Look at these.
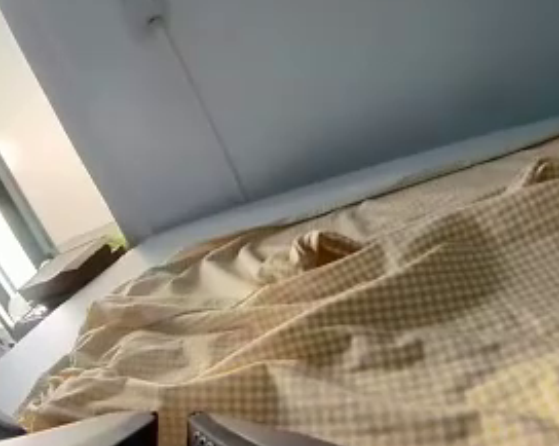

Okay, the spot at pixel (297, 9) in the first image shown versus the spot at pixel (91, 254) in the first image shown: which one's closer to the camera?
The spot at pixel (297, 9) in the first image shown sits closer.

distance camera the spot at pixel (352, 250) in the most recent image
Around 26.0 cm.

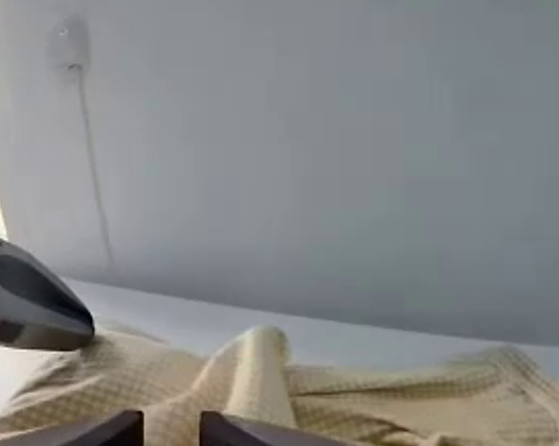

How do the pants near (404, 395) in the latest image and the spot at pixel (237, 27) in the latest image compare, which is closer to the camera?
The pants near (404, 395) in the latest image, I think.

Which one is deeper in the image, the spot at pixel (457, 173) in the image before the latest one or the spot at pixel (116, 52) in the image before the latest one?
The spot at pixel (116, 52) in the image before the latest one, it's more distant.

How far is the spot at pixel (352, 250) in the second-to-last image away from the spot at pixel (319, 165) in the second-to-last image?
approx 43.1 cm

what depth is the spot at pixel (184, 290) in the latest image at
Estimated at 54.7 cm.

